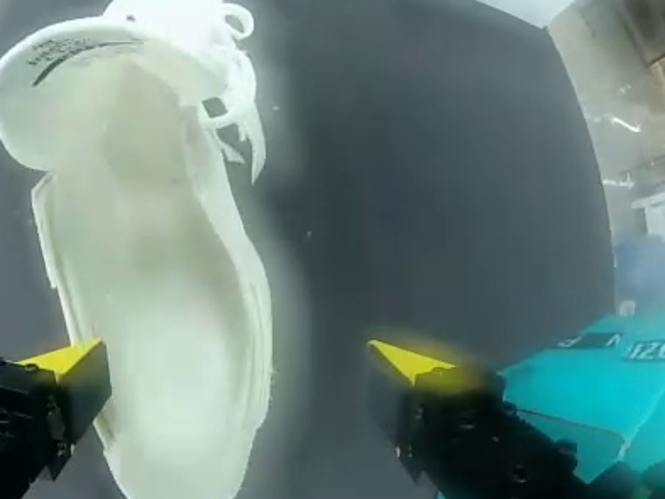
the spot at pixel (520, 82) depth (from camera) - 0.33 m
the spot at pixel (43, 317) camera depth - 0.17 m
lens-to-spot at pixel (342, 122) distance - 0.25 m
